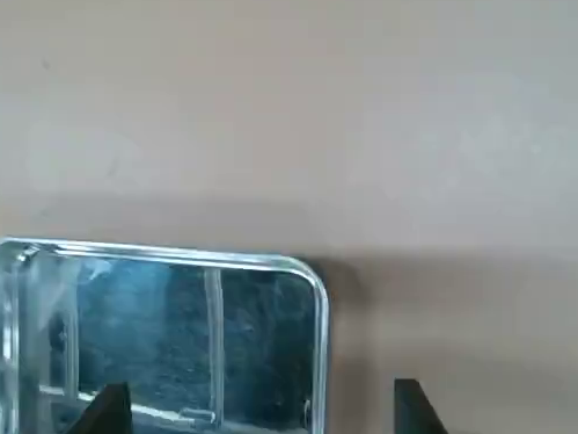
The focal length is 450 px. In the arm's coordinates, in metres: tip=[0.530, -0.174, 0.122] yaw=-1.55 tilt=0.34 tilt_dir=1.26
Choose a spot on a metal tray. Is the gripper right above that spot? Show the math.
Metal tray: pixel (216, 337)
Spot straight below the gripper: (341, 315)
Offset right in the image ≈ -0.083 m
Offset up in the image ≈ -0.018 m
Image right, in the arm's axes = (cos(yaw), sin(yaw)) = (cos(-1.55), sin(-1.55)) = (0.021, -1.000)
Image up, in the arm's axes = (-sin(yaw), cos(yaw)) = (1.000, 0.021)
Move = offset right × image right + offset up × image up = -0.083 × (0.021, -1.000) + (-0.018) × (1.000, 0.021) = (-0.020, 0.083) m
New position = tip + move = (0.530, -0.174) + (-0.020, 0.083) = (0.510, -0.091) m
Length of the move = √((-0.020)² + 0.083²) = 0.085 m
Lined up (within 0.02 m)? 0.085 ≥ 0.02, so no
